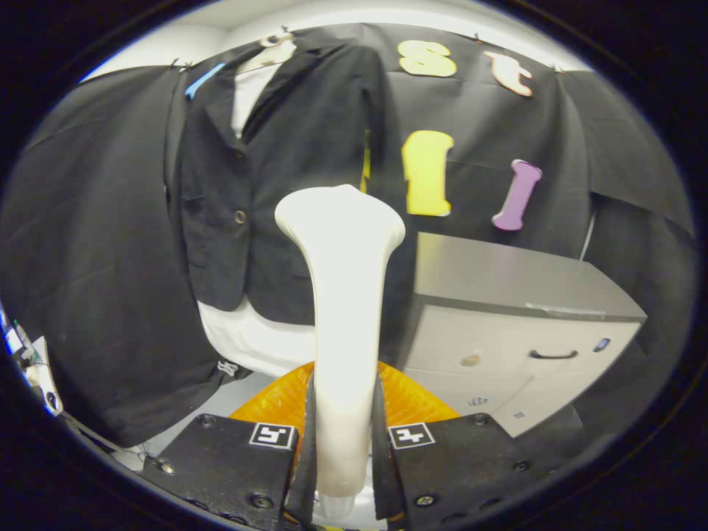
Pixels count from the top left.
Checking: how far is the garment steamer located at 341,295 from my camera right now (cm)? Just the number.
=> 12.8
Checking: how far is the grey drawer cabinet located at 519,325 from my camera right now (cm)? Just the number.
=> 28.6
Checking: how far is the black jacket located at 283,169 from my camera right now (cm)? Just the number.
=> 32.4
Checking: how far is point 349,153 from my camera right now (cm)? Just the number.
=> 31.3
Checking: how far is point 329,420 from my camera right now (cm)? Just the number.
=> 8.8
